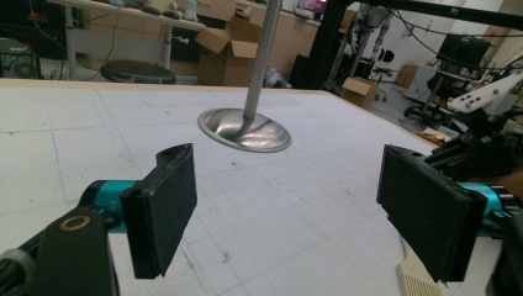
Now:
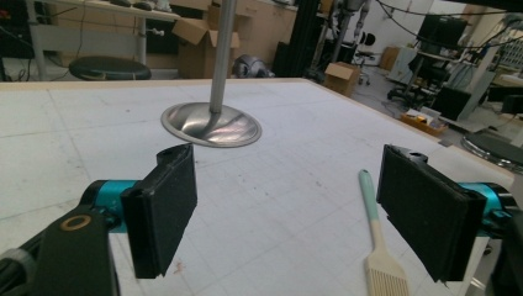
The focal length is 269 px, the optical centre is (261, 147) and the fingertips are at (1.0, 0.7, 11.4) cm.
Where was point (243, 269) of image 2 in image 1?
[285, 264]
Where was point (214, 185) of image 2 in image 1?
[251, 186]
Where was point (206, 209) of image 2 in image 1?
[246, 207]
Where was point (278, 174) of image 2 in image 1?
[309, 180]
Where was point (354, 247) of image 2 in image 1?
[386, 253]
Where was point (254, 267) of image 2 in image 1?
[294, 263]
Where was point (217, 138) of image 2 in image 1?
[250, 142]
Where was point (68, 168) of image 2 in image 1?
[121, 161]
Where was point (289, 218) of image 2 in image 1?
[323, 222]
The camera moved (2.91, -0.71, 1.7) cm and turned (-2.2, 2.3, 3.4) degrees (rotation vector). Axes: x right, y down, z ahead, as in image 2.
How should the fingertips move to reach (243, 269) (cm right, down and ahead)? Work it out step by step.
Same point in image 1: (285, 264)
Lens distortion: small
Without the rotation = (285, 264) rotated by (2.2, -2.3, -3.4) degrees = (280, 250)
Shift in x = 280 − 243 = 37 px
Pixels from centre = 280 − 261 = 19 px
Depth = (focal length × move right − pixels from centre × move ahead) ÷ shift = (269 × 2.91 − 19 × 1.7) ÷ 37 = (782.79 − 32.3) ÷ 37 = 750.49 ÷ 37 = 20.3 cm
Right of the camera = (x − centre x) × depth ÷ focal length = (243 − 261) × 20.3 ÷ 269 = -1.4 cm
Down from the camera = (y − centre y) × depth ÷ focal length = (269 − 147) × 20.3 ÷ 269 = 9.2 cm
From the fingertips = (right, down, depth) − fingertips = (-1.4, 9.2, 20.3) − (1.0, 0.7, 11.4) = (-2.4, 8.5, 8.9) cm
Between the fingers? no
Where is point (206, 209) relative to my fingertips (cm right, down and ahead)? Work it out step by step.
Same point in image 1: (246, 207)
Lens distortion: small
Without the rotation = (246, 207) rotated by (2.2, -2.3, -3.4) degrees = (239, 197)
Shift in x = 239 − 206 = 33 px
Pixels from centre = 239 − 261 = -22 px
Depth = (focal length × move right − pixels from centre × move ahead) ÷ shift = (269 × 2.91 − (-22) × 1.7) ÷ 33 = (782.79 − (-37.4)) ÷ 33 = 820.19 ÷ 33 = 24.9 cm
Right of the camera = (x − centre x) × depth ÷ focal length = (206 − 261) × 24.9 ÷ 269 = -5.1 cm
Down from the camera = (y − centre y) × depth ÷ focal length = (209 − 147) × 24.9 ÷ 269 = 5.7 cm
From the fingertips = (right, down, depth) − fingertips = (-5.1, 5.7, 24.9) − (1.0, 0.7, 11.4) = (-6.1, 5.0, 13.5) cm
Between the fingers? no
